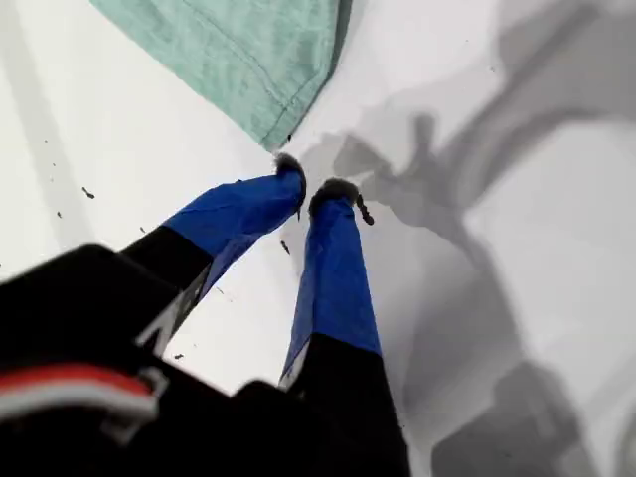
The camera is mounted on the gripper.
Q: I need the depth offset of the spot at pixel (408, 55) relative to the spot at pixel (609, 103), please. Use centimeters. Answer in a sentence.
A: Subtracting the depth of the spot at pixel (609, 103) from that of the spot at pixel (408, 55) gives 2.3 centimeters.
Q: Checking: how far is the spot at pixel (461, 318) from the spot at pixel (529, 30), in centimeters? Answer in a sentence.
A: A string stretched from the spot at pixel (461, 318) to the spot at pixel (529, 30) would measure 8.7 centimeters.
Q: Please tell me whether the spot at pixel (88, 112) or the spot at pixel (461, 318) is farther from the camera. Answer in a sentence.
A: Between the spot at pixel (88, 112) and the spot at pixel (461, 318), the more distant from the lens is the spot at pixel (88, 112).
